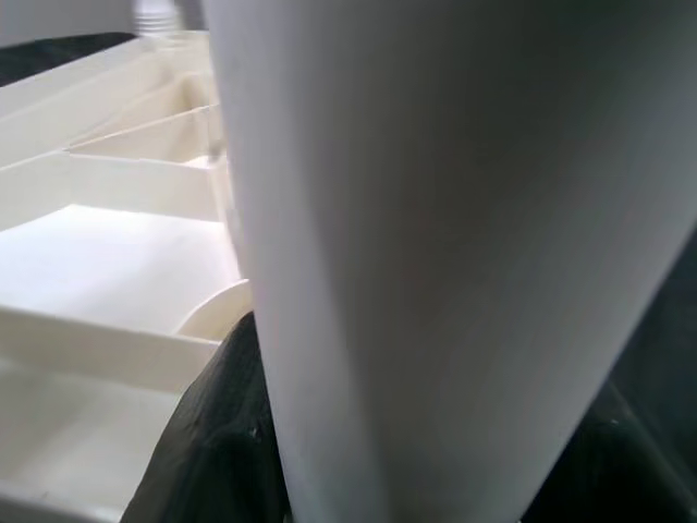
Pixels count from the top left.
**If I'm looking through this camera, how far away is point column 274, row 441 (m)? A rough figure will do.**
0.06 m

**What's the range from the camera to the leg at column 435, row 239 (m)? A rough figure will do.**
0.05 m

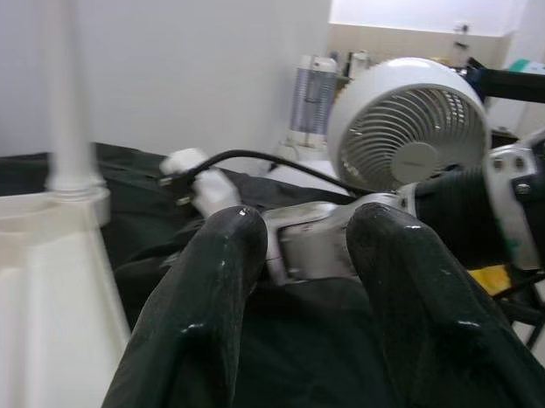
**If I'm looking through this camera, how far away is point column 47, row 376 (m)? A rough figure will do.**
0.21 m

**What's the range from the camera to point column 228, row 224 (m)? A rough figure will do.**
0.08 m

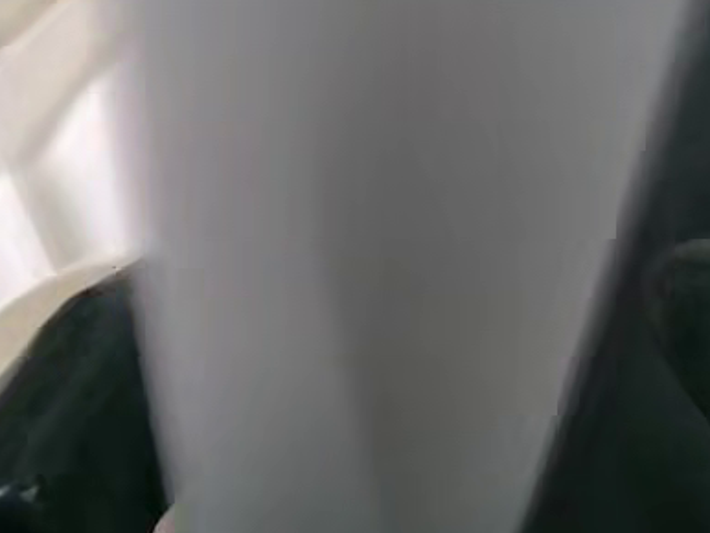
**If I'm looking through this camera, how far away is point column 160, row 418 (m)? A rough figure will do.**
0.08 m

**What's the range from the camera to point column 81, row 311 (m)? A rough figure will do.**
0.07 m

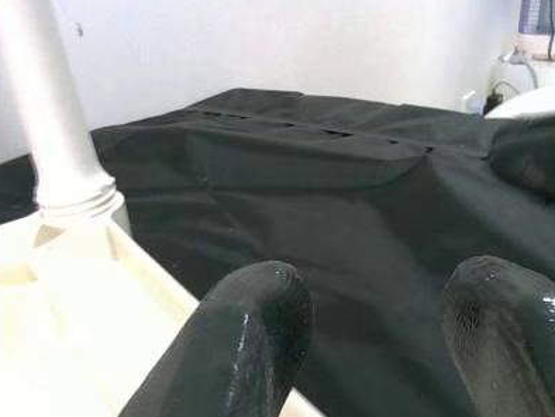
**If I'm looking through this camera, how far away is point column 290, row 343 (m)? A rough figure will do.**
0.08 m

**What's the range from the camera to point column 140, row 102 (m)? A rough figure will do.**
0.66 m

